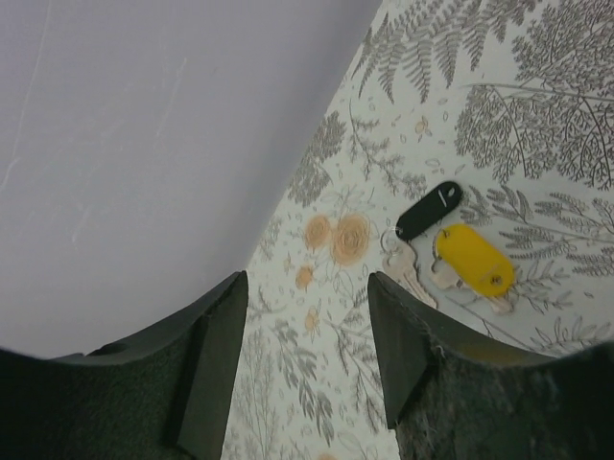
> I want a half-size crop that includes the yellow tag @ (483,267). Which half do I discard, right or left?
A: left
B: right
A
> If you guide a person facing the camera toward the black tag @ (437,203) by clock directions, with 12 straight ahead, is it closer to 9 o'clock or 3 o'clock?
A: 9 o'clock
B: 3 o'clock
A
> Which side should I shove the black tag @ (437,203) from, left or right, so it slides out of the frame across the more distant side edge?
A: left
B: right
B
